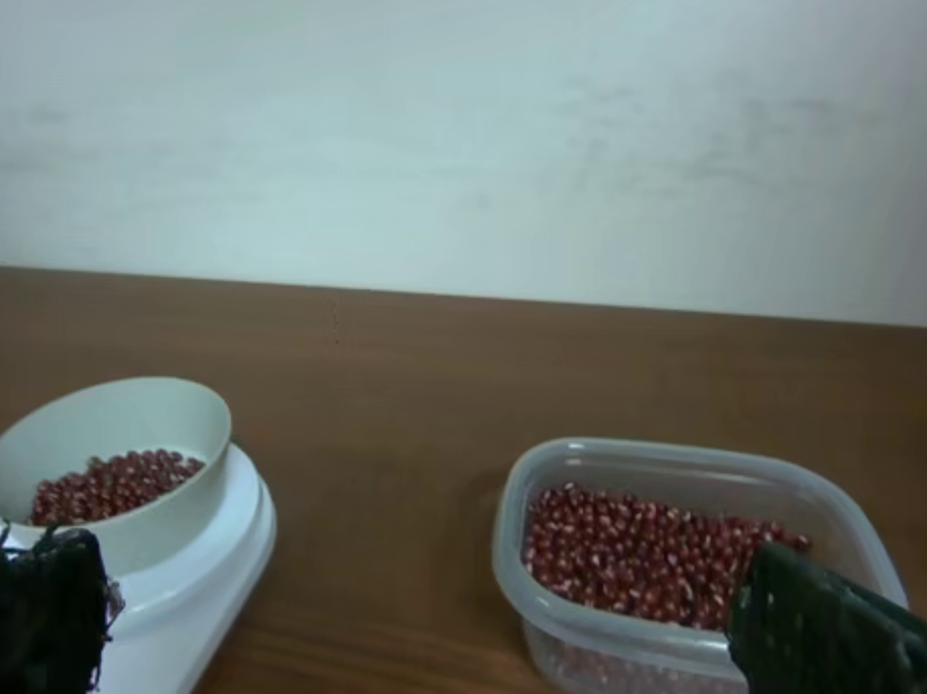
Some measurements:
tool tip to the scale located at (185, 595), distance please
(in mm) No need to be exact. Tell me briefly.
265 mm away.

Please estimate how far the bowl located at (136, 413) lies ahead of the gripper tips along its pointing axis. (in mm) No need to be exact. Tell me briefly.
That'd be 253 mm.

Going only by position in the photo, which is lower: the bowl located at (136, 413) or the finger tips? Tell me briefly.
The finger tips are lower in the photo.

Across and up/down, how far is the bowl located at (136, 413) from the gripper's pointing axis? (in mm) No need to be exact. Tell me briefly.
Go 172 mm to the left and 132 mm down.

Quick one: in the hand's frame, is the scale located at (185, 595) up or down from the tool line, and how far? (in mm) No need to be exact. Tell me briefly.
It's 175 mm down in the gripper's frame.

